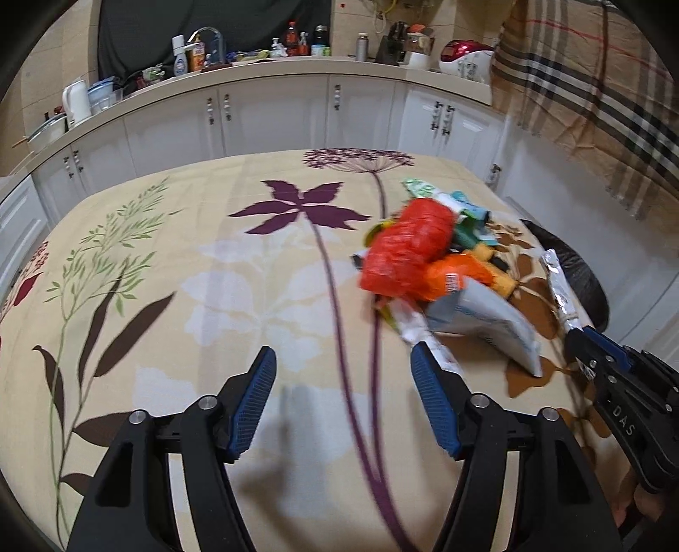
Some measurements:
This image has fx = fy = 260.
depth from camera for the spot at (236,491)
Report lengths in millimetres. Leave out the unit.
90
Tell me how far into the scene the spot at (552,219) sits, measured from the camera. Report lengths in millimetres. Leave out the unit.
467
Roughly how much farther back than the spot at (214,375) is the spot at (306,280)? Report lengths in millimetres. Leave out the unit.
54
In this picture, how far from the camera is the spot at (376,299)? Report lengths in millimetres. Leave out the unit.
180
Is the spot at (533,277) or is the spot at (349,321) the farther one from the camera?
spot at (533,277)
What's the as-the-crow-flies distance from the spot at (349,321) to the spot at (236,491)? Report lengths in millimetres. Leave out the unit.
124
